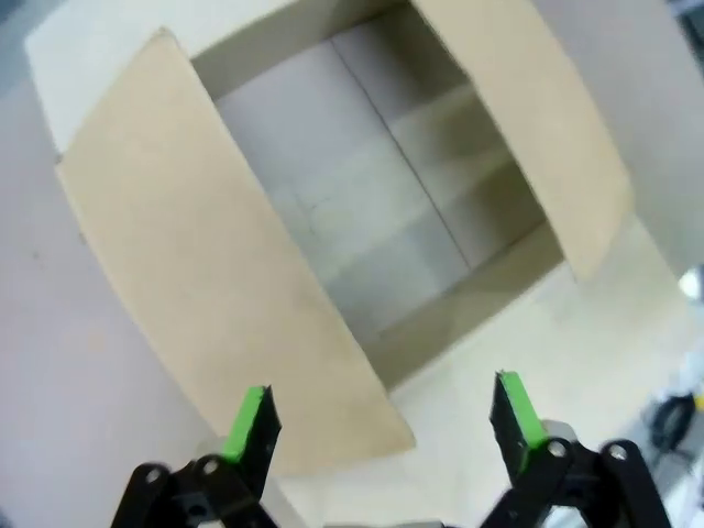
Which is nearer in depth, the surface at <556, 69> or the surface at <413, 176>?
The surface at <556, 69>.
What's the distance between the surface at <556, 69> and the surface at <670, 78>? A rough figure will do.
37 centimeters.
In terms of depth, which comes first from the camera: the surface at <292, 47> or the surface at <59, 43>?
The surface at <59, 43>.
